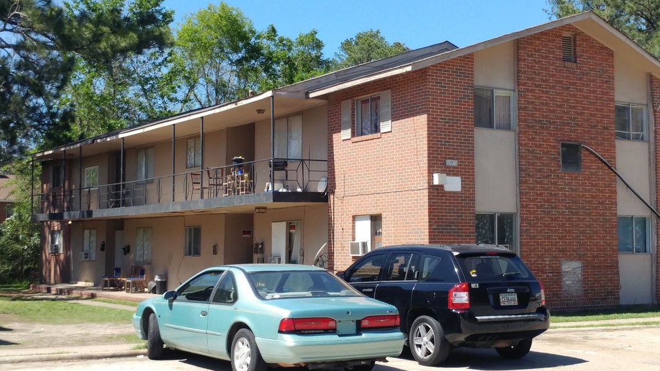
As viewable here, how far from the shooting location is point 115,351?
1282 cm

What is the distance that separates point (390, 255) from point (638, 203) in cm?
1147

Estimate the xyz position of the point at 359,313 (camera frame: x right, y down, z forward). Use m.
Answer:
(0.35, 1.55, 9.90)

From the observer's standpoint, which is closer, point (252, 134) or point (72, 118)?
point (252, 134)

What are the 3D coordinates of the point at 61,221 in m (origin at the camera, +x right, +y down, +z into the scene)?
(-12.03, 1.62, 36.89)

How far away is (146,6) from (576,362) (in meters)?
45.3

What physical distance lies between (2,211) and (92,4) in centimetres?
2016

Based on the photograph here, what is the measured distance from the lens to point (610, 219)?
21.0 m

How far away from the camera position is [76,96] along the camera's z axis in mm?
49572

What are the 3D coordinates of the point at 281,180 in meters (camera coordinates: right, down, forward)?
(-1.36, -0.14, 23.20)

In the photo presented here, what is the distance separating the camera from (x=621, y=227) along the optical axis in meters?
21.5

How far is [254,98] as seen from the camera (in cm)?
2108

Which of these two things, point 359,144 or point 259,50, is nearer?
point 359,144

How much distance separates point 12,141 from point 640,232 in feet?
79.2

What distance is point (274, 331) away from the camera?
31.3 feet

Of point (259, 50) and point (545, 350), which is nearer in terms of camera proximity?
point (545, 350)

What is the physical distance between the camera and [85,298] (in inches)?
1129

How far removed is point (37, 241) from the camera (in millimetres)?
42520

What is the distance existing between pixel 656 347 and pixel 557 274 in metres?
6.06

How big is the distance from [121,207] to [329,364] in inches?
813

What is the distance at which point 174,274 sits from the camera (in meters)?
29.1

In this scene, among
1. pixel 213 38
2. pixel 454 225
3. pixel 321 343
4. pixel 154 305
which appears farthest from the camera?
pixel 213 38

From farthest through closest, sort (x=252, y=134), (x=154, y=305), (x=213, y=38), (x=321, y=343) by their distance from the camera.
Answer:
1. (x=213, y=38)
2. (x=252, y=134)
3. (x=154, y=305)
4. (x=321, y=343)
